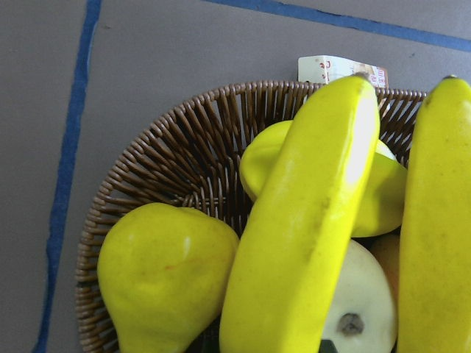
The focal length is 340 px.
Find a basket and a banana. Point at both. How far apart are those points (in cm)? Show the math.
Basket: at (182, 161), depth ≈ 21.2 cm
Banana: at (291, 250), depth ≈ 11.3 cm
Gap in the image plane ≈ 6.2 cm
Depth gap = 21.2 − 11.3 = 9.9 cm
Total distance = √(gap in the image plane² + depth gap²) = √(6.2² + 9.9²) = 11.7 cm
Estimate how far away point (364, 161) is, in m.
0.12
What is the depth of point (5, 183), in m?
0.22
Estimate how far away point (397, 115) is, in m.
0.23
